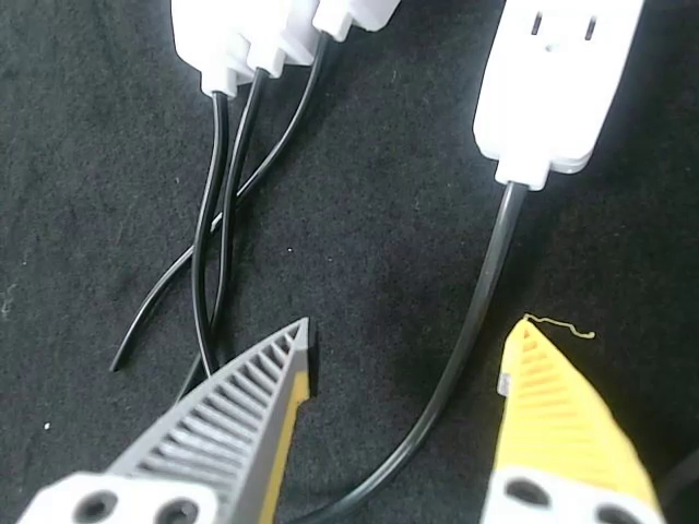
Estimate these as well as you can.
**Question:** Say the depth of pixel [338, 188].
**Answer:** 15.7 cm

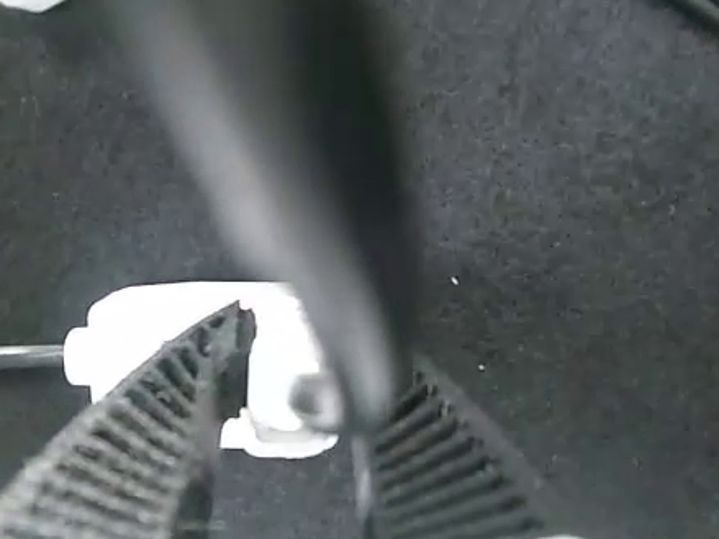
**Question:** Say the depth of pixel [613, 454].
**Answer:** 14.7 cm

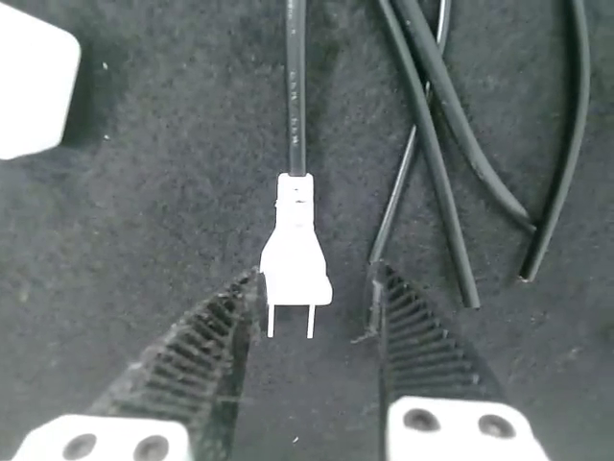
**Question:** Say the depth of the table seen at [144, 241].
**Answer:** 13.0 cm

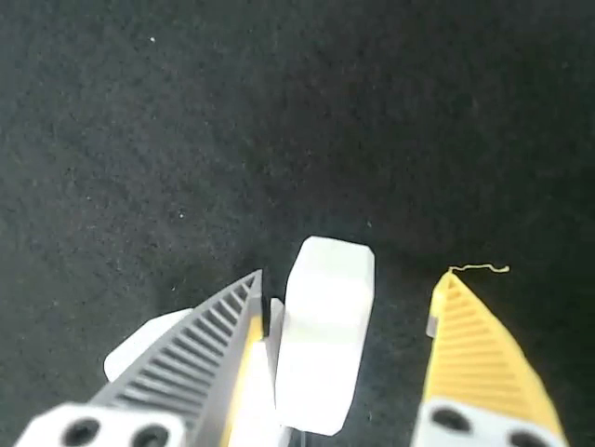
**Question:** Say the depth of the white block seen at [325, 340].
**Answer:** 10.6 cm

